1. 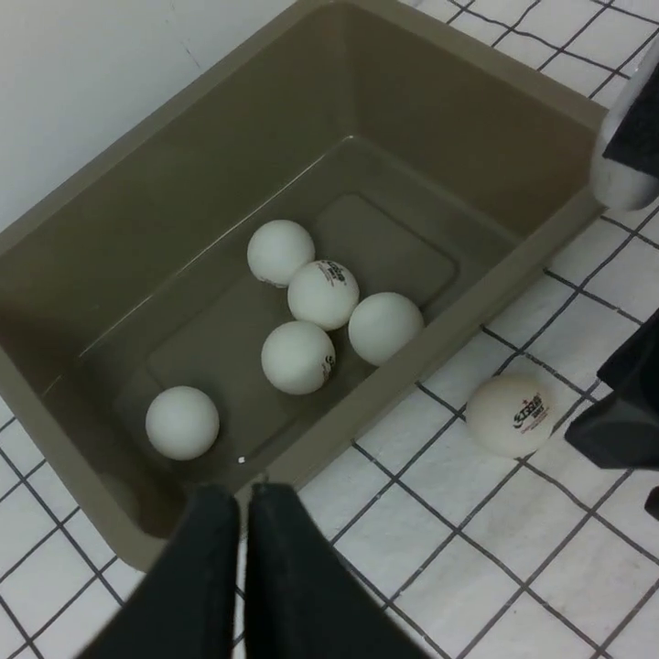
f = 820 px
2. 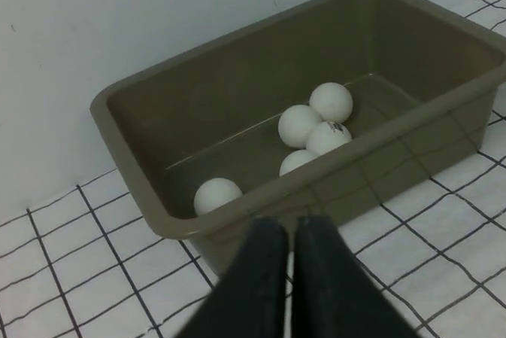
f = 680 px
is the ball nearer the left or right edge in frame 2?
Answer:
Right.
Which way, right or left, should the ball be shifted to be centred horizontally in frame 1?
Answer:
Right.
